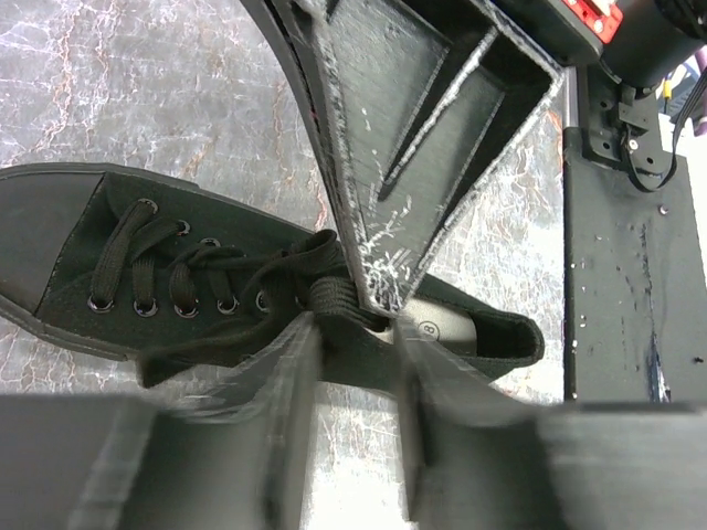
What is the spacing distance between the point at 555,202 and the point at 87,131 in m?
0.298

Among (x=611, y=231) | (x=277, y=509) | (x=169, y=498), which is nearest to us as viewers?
(x=169, y=498)

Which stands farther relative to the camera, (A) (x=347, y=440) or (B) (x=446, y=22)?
(A) (x=347, y=440)

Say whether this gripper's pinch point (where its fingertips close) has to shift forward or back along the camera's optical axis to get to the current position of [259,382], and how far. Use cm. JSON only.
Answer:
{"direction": "back", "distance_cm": 6.3}

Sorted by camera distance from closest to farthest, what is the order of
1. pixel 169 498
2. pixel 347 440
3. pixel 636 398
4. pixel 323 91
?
pixel 169 498 → pixel 323 91 → pixel 347 440 → pixel 636 398

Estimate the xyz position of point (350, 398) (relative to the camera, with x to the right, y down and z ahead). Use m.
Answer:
(-0.005, 0.069, 0.227)

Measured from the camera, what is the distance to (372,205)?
4.37 inches

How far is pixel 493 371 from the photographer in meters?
0.182

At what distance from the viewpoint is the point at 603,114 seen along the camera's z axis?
33.4 centimetres

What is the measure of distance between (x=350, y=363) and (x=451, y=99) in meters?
0.111

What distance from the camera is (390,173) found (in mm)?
110

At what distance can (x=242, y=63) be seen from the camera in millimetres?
275

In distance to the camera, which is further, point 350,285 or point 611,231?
point 611,231

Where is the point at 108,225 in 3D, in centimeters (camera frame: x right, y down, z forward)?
(-10.6, -1.7, 18.1)

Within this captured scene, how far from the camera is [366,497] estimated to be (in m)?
0.213

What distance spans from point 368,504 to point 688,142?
0.387m

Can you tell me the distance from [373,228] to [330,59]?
0.135 ft

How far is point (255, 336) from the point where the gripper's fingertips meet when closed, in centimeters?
4.4

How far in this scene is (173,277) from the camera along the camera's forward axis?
17.1 cm

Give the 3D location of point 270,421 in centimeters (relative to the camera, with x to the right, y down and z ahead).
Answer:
(-1.3, 2.2, 6.1)

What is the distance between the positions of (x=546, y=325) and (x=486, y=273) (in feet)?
0.164

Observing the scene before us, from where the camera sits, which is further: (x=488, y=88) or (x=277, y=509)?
(x=488, y=88)

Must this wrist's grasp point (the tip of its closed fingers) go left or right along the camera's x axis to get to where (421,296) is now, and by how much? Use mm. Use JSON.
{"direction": "right", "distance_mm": 34}

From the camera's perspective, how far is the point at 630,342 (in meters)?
0.282

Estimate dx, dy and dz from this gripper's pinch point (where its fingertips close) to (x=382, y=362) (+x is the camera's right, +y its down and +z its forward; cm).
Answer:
(1.1, 2.1, 3.0)

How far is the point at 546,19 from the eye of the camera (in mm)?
95

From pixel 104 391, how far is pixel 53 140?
13.6cm
